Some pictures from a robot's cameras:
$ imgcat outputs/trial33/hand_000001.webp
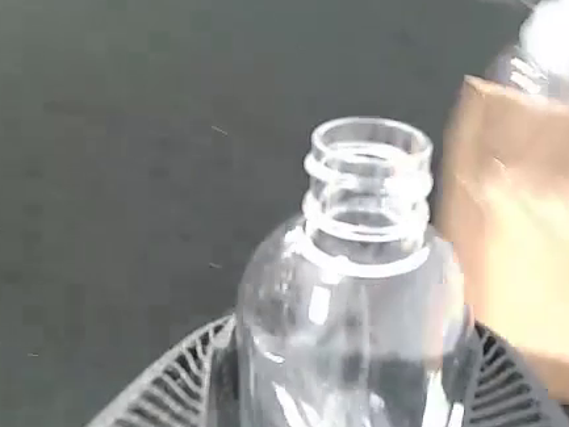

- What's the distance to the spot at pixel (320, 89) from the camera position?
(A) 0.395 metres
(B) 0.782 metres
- (A) 0.395 metres
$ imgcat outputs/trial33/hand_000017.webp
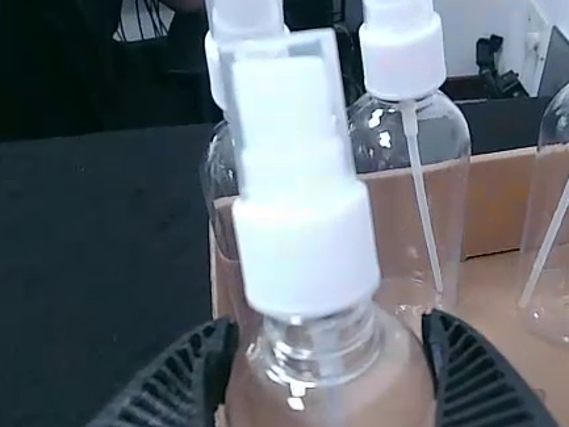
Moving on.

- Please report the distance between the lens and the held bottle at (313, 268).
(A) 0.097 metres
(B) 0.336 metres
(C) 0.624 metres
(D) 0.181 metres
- (A) 0.097 metres
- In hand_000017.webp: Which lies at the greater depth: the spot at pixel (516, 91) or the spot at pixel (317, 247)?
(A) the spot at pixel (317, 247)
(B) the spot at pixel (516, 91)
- (B) the spot at pixel (516, 91)
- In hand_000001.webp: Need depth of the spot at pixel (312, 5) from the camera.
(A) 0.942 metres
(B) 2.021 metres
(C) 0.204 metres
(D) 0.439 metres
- (D) 0.439 metres
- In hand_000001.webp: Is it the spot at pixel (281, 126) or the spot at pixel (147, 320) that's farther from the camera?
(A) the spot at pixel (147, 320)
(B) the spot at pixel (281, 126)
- (B) the spot at pixel (281, 126)
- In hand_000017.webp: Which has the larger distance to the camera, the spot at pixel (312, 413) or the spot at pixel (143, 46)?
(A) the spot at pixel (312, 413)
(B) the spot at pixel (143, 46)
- (B) the spot at pixel (143, 46)
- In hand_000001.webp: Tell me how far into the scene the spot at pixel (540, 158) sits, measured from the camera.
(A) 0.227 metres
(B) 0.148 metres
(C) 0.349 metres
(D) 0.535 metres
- (C) 0.349 metres
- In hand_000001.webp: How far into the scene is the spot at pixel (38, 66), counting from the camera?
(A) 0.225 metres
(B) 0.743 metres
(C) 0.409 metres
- (C) 0.409 metres
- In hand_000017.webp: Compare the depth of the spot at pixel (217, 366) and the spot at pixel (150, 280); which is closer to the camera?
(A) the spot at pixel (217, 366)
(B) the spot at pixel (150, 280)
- (A) the spot at pixel (217, 366)
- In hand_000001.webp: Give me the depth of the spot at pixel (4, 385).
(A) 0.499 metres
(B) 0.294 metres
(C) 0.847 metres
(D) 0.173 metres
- (B) 0.294 metres
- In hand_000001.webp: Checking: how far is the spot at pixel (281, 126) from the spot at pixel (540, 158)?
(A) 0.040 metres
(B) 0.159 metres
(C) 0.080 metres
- (B) 0.159 metres
